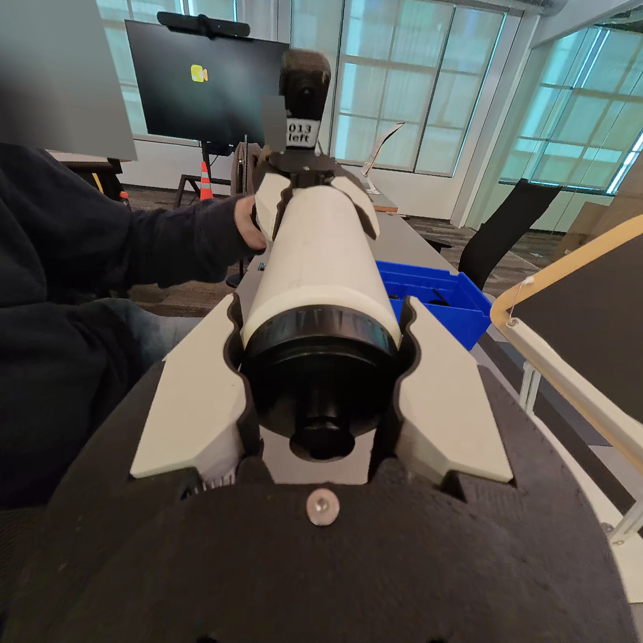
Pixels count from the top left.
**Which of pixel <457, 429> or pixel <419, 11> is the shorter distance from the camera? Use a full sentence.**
In the comparison between pixel <457, 429> and pixel <419, 11>, the closer to the camera is pixel <457, 429>.

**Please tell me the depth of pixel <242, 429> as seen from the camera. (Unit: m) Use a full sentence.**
Measured from the camera, pixel <242, 429> is 0.070 meters away.

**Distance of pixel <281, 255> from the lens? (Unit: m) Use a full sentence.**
Relative to the camera, pixel <281, 255> sits at a depth of 0.137 meters.

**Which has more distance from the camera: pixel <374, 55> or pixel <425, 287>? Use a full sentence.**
When pixel <425, 287> and pixel <374, 55> are compared by camera distance, the farther is pixel <374, 55>.

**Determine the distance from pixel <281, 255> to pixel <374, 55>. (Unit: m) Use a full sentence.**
The distance from pixel <281, 255> to pixel <374, 55> is 5.541 meters.

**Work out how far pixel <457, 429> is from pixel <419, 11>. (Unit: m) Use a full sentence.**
In the real scene, pixel <457, 429> and pixel <419, 11> are separated by 5.839 meters, point to point.

